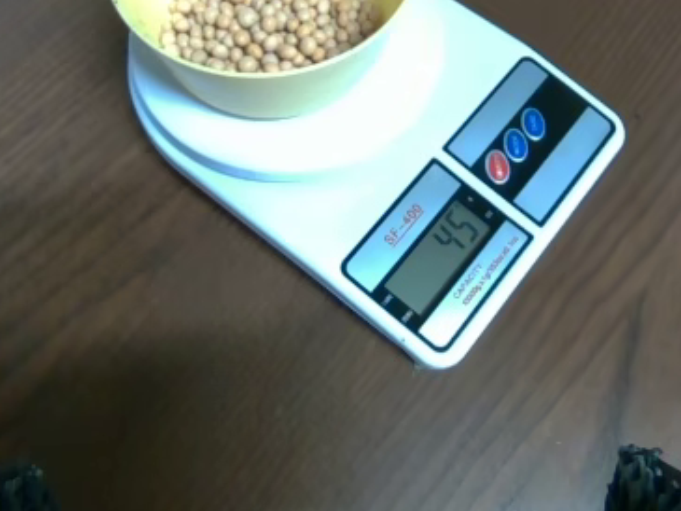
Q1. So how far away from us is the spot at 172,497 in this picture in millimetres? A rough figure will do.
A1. 231

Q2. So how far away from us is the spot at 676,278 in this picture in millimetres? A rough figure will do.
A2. 271

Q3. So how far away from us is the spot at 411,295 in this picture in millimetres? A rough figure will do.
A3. 247

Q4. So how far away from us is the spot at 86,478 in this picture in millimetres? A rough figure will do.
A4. 233

